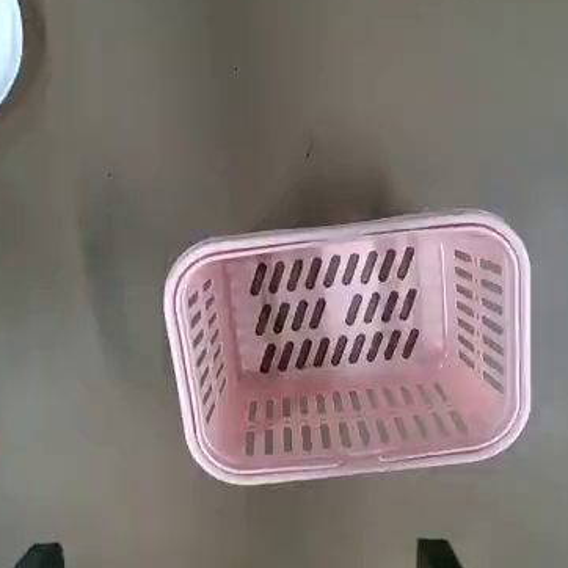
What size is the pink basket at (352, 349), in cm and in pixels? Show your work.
Physical size: about 27.1 cm
Opposite edges: (175, 366), (528, 330)
Size in the image = sqrt((528 - 175)^2 + (366 - 330)^2) = 355 px
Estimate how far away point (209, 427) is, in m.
0.51
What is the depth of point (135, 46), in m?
0.55
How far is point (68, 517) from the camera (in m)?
0.68
